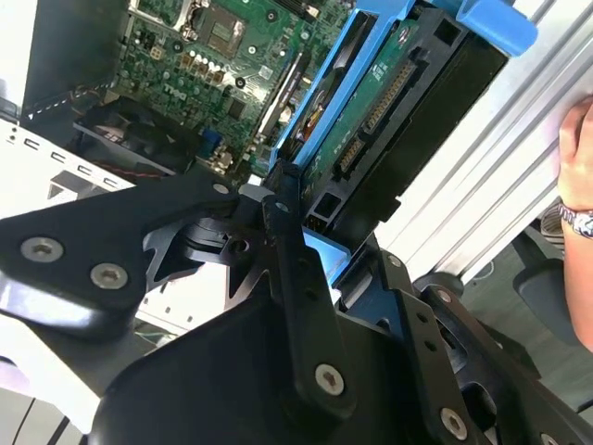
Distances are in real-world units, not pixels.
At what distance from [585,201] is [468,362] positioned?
17.39 inches

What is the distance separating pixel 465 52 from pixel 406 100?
1.9 cm

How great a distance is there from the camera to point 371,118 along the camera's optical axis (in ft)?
0.380

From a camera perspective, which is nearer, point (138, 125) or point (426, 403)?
point (426, 403)

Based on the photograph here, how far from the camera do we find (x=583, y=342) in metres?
0.568

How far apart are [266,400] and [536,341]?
2194 millimetres

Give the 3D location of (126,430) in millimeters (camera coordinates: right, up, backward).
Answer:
(-23, -29, -50)

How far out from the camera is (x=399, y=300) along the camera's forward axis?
9.9cm

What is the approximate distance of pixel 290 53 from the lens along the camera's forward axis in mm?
383

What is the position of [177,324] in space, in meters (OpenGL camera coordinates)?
(-0.206, -0.183, -0.643)

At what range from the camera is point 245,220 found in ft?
0.386

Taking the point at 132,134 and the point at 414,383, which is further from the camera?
the point at 132,134

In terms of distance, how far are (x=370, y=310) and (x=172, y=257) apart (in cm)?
6.0

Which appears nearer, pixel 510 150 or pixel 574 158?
pixel 574 158

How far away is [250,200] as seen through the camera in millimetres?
121

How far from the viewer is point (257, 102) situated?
415 mm

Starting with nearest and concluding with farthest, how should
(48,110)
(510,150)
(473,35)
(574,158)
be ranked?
(473,35), (48,110), (574,158), (510,150)

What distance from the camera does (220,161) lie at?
16.83 inches

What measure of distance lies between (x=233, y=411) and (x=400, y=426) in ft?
0.108

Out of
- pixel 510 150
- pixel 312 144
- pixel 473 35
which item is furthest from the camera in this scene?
pixel 510 150

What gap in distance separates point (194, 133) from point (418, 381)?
1.169 feet

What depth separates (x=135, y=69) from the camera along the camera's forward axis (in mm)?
402

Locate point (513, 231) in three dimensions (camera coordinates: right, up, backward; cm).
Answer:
(30.0, -1.4, -49.9)
